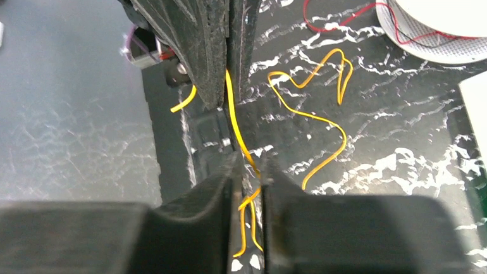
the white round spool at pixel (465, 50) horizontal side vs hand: right
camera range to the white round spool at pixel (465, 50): 37.2 cm
